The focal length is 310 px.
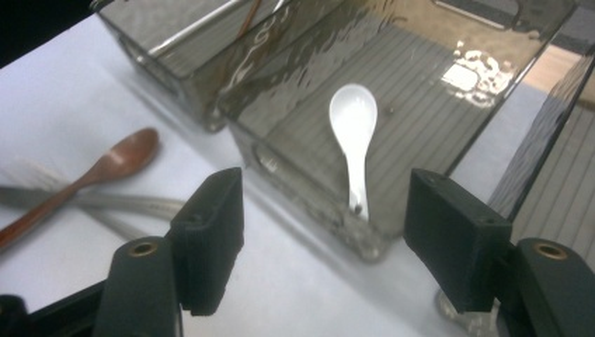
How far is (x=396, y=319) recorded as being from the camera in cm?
21.2

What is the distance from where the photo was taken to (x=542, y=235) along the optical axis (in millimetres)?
230

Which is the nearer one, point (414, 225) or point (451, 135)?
point (414, 225)

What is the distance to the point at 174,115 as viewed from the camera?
313mm

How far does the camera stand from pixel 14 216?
0.890 feet

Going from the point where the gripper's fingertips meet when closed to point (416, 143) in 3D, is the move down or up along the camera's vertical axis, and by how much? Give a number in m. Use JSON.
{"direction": "up", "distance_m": 0.029}

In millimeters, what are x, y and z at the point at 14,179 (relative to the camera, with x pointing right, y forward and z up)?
(-269, 288, -10)

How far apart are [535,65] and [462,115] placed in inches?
4.23

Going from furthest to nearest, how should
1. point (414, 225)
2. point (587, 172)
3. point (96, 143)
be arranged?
1. point (96, 143)
2. point (587, 172)
3. point (414, 225)

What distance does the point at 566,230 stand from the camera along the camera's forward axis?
0.230 metres

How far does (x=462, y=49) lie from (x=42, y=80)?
47.3 centimetres

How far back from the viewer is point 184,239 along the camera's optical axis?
6.7 centimetres

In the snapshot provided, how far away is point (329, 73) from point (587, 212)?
246 mm

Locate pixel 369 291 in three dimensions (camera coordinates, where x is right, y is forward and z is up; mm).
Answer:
(53, 222, -89)

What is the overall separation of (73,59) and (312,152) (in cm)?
31.9

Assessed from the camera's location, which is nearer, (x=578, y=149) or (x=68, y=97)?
(x=578, y=149)

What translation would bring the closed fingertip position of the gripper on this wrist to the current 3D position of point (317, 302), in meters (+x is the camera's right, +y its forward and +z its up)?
(0.006, 0.109, -0.090)

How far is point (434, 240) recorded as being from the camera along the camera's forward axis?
85mm

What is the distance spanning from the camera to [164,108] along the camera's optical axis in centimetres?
31.9

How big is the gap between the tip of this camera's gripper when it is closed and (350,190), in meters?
0.142

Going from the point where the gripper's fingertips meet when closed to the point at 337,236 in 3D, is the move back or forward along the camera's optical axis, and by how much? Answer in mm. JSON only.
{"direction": "forward", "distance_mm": 122}

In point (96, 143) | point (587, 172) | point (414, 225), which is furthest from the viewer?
point (96, 143)

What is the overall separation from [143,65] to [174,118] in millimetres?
60

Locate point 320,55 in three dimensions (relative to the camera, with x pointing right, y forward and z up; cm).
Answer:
(2.2, 28.2, 10.5)

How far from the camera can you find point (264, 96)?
25.4 centimetres

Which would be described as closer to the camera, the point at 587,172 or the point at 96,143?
the point at 587,172
